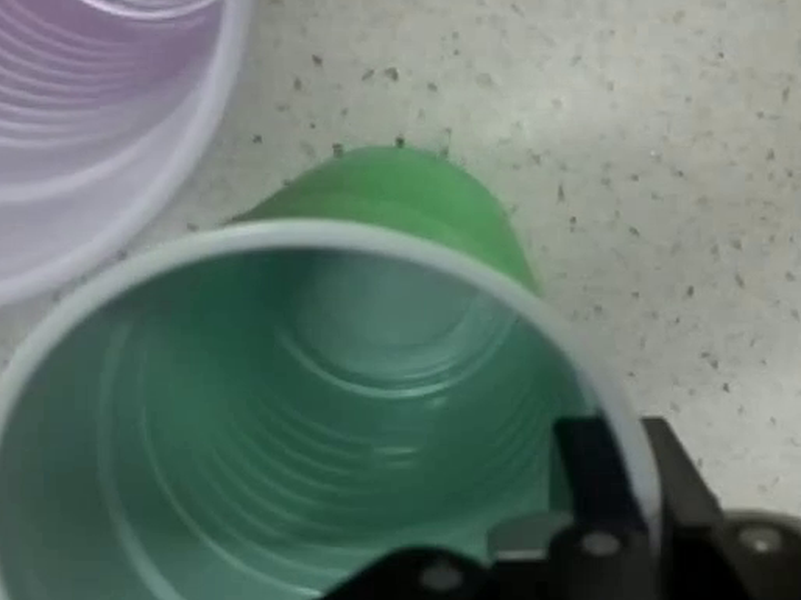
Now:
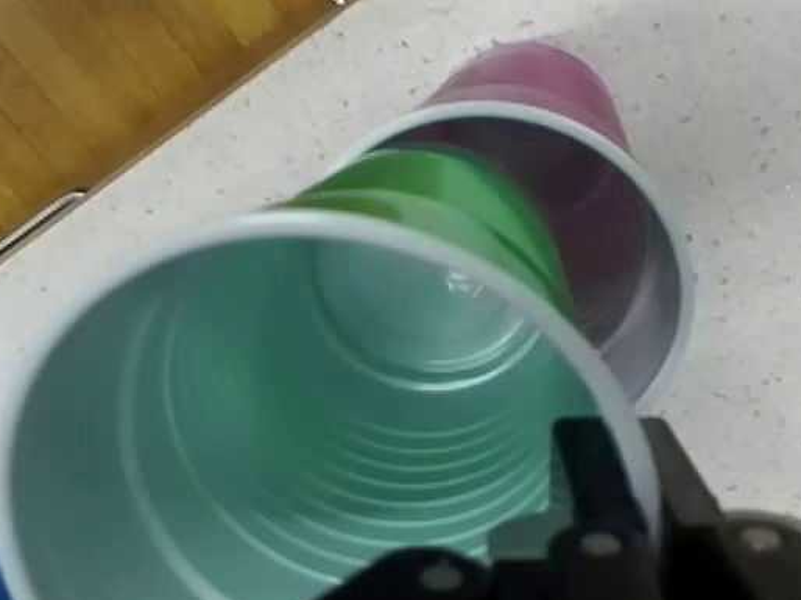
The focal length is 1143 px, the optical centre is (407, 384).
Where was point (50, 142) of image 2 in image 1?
out of view
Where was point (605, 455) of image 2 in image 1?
on the gripper
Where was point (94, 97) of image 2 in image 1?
out of view
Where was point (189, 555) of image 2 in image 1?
moved
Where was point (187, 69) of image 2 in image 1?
out of view
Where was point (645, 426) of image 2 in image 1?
on the gripper
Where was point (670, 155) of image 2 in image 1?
out of view
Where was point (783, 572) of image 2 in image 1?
on the gripper
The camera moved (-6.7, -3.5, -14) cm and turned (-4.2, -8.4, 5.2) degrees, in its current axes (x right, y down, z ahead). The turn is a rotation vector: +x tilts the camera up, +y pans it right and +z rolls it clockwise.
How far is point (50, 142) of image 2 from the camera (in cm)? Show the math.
Match in image 1: out of view, so can't triangulate
Depth ≈ 137.4 cm
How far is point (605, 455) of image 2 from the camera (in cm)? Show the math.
Match in image 1: it moves with the camera, so can't triangulate
Depth ≈ 15.4 cm
